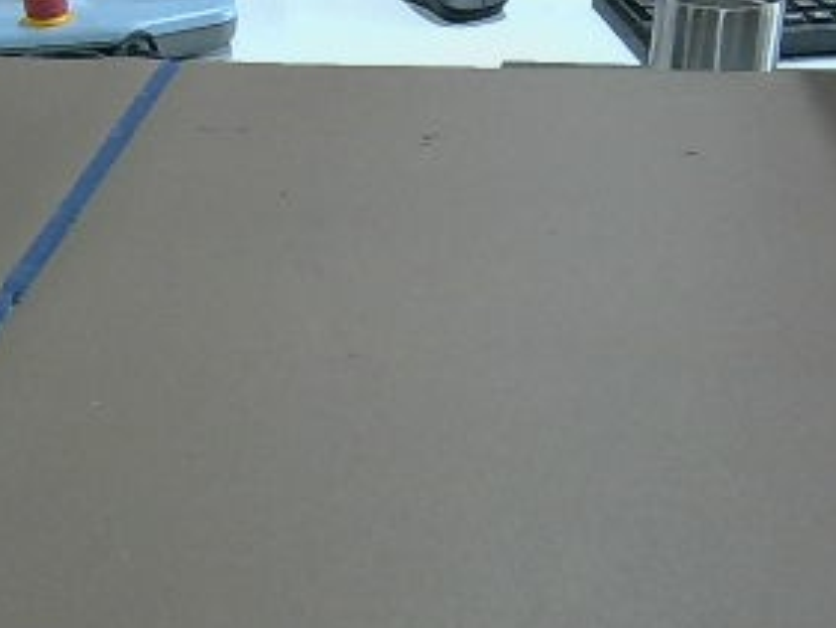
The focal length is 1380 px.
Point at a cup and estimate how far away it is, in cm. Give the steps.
Location: (712, 22)
Endpoints: (653, 22), (780, 22)
Apparent span = 780 - 653 = 127 px
True span ≈ 5.6 cm
Distance from the camera = focal length · true span / apparent span = 1380 · 5.6 / 127 = 60.9 cm
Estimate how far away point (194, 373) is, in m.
0.405
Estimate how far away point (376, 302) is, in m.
0.438
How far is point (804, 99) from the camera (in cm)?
57.1
